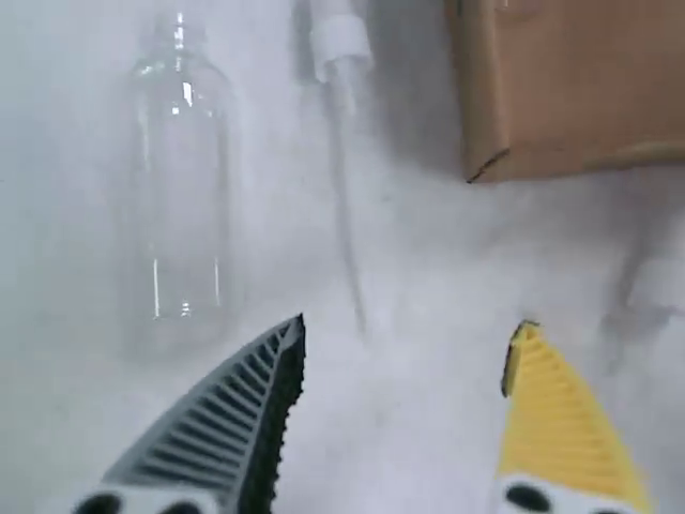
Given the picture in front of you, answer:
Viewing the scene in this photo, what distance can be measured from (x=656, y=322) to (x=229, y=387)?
16.6 centimetres

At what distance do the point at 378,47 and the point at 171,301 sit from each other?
0.132 metres

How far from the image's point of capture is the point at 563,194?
0.605ft

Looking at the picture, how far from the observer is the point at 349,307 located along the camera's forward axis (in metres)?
0.191

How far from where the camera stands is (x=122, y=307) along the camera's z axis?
20.1 centimetres

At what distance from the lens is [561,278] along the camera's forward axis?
0.607 ft

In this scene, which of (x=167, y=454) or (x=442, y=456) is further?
(x=442, y=456)

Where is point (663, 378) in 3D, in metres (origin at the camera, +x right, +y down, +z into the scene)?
(0.126, 0.048, 0.185)

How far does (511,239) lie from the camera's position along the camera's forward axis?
7.31 inches

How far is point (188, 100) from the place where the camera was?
199 millimetres

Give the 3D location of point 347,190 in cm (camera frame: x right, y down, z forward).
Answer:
(0.6, -2.5, 19.2)

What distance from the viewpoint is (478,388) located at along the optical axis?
18.7 centimetres

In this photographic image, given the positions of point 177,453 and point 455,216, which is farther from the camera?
point 455,216

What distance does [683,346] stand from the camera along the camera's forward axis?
18.5 cm

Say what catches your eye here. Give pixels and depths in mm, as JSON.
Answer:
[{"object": "uncapped bottle", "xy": [180, 182], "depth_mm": 199}]

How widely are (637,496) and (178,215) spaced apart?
174 millimetres
